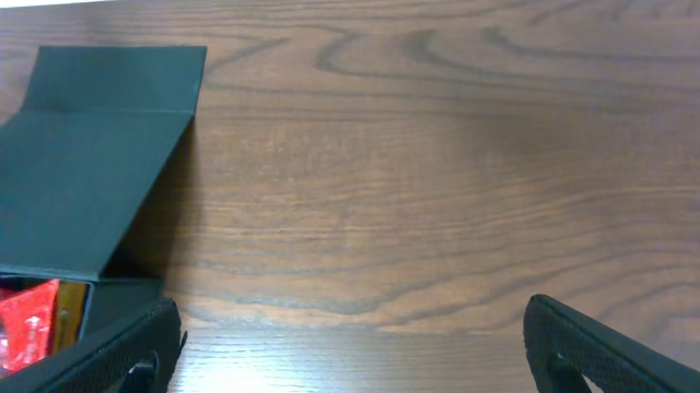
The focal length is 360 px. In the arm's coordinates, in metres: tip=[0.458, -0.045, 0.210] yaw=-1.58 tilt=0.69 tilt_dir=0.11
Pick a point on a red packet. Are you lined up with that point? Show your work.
Red packet: pixel (27, 307)
Spot straight below the gripper: (372, 298)
Offset right in the image: about -0.243 m
Offset up in the image: about -0.006 m
Image right, in the arm's axes = (cos(yaw), sin(yaw)) = (cos(-1.58), sin(-1.58)) = (-0.009, -1.000)
Image up, in the arm's axes = (-sin(yaw), cos(yaw)) = (1.000, -0.009)
Move = offset right * image right + offset up * image up = -0.243 * (-0.009, -1.000) + (-0.006) * (1.000, -0.009) = (-0.004, 0.243) m
New position = tip + move = (0.458, -0.045) + (-0.004, 0.243) = (0.454, 0.198) m
Distance to move = sqrt((-0.004)^2 + 0.243^2) = 0.243 m
Lined up (within 0.02 m)? 0.243 >= 0.02, so no
